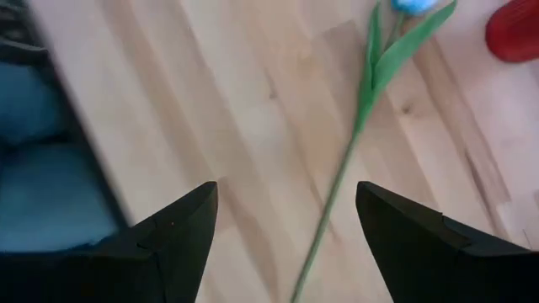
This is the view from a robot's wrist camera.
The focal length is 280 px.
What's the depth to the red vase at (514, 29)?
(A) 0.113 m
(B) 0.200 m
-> (B)
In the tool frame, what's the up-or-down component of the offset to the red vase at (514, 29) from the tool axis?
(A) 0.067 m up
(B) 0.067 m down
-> (A)
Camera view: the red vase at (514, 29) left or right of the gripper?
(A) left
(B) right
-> (B)
